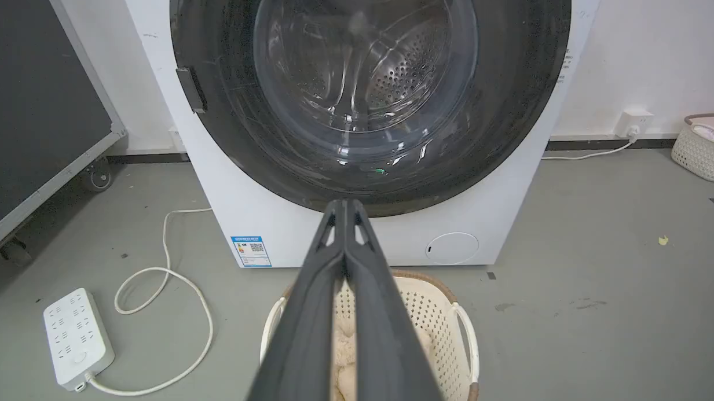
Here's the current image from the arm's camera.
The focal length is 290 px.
Pixel (252, 293) appears at a camera distance of 66.0 centimeters.
The depth of pixel (477, 268) is 69.5 centimeters.
Taking pixel (524, 62) as the reference, pixel (453, 87) is farther away by 7.6 centimeters.
From where the picture was taken, pixel (153, 79) is about 91.2 centimeters away.
